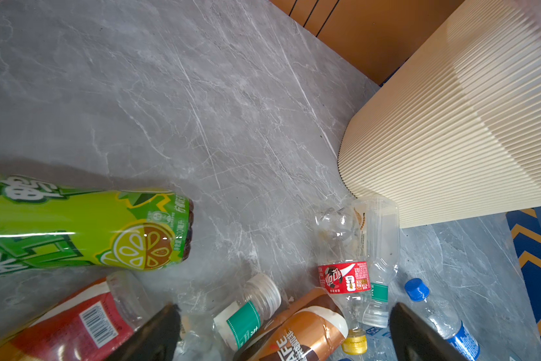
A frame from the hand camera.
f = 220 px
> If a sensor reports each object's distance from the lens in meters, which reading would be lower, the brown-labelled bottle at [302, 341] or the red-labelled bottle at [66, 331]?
The red-labelled bottle
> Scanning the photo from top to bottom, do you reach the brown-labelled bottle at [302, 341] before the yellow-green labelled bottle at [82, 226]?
No
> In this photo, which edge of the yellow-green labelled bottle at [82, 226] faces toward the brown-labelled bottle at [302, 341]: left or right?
Right
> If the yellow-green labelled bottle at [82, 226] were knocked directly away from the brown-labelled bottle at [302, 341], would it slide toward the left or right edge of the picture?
Left
